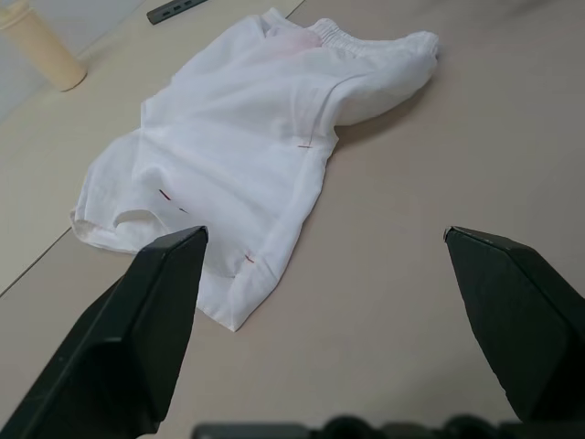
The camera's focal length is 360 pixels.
> Camera-to-surface at (144,134) range in centimeters? Digits only.
35.2
> Tell me the distance from the viewpoint to the surface at (305,343). I need it in centimeters. Digits only.
20.0
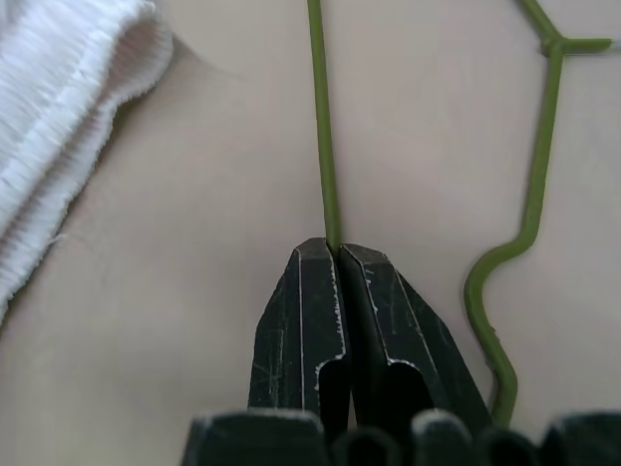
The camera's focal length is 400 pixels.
> Camera-to-surface at (155,350) range in centimeters? Digits only.
9.9
> Tell me the distance from the viewpoint to the surface at (168,269). I need it in centimeters. Digits only.
10.6
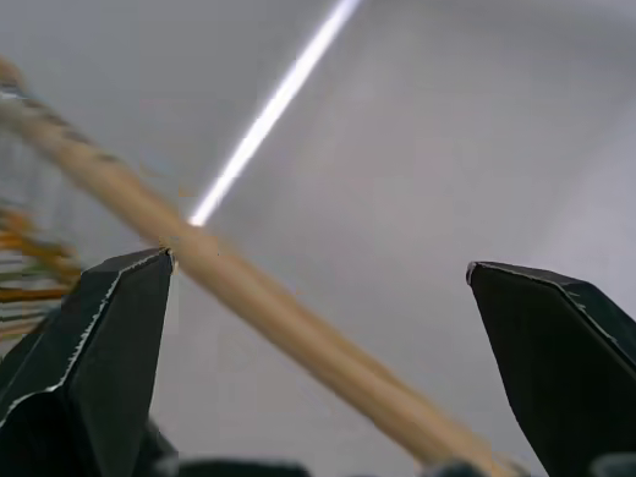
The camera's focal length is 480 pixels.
> Camera-to-surface at (98,291) range in centimeters? Digits only.
7.0
> Tell me the distance from the viewpoint to the surface at (82,445). I need it in centimeters. Digits only.
5.9
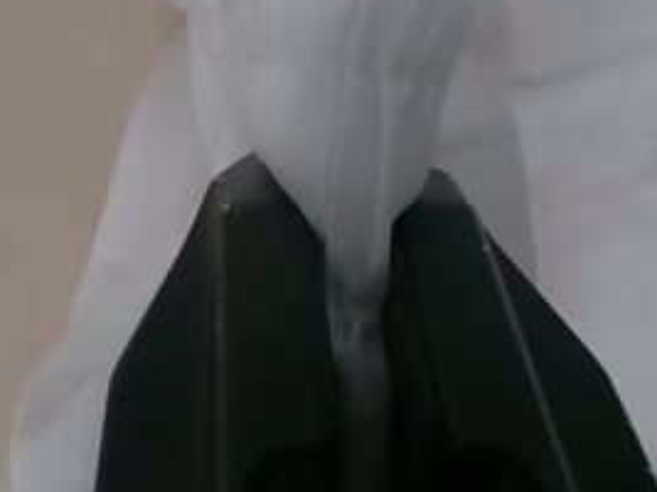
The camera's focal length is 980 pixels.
> Camera-to-surface at (611,97) range in centimeters? Digits only.
21.7
> Tell me the distance from the viewpoint to the surface at (326,60). I need it in centimeters. Digits only.
6.8
